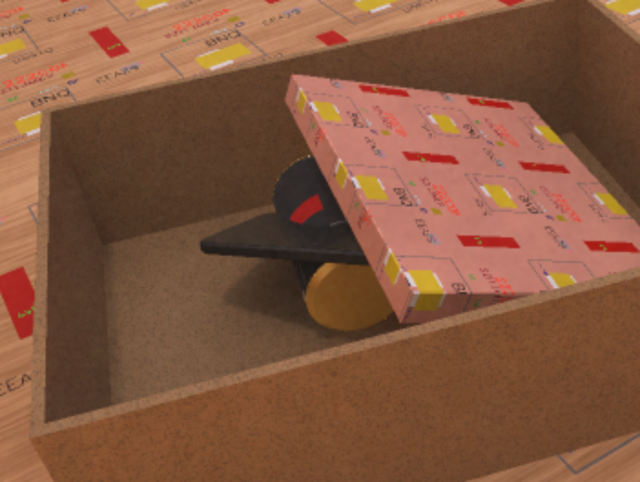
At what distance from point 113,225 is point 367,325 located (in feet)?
0.742

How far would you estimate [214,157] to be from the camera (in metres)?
0.655

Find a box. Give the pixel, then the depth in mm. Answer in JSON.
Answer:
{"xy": [462, 196], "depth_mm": 506}

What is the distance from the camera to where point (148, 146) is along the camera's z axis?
63.8 centimetres

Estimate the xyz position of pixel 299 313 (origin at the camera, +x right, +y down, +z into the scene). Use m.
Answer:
(-0.014, 0.049, 0.588)

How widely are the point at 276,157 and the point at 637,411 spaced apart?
32.8 cm

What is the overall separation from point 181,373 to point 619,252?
0.919 feet

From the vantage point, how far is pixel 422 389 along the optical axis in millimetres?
414

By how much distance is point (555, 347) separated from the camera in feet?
1.372

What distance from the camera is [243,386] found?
38.6 cm

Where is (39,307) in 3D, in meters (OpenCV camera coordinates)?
(-0.141, 0.034, 0.444)

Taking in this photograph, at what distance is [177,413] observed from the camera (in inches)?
15.23

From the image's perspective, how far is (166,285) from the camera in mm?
630

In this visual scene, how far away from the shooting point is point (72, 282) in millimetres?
524
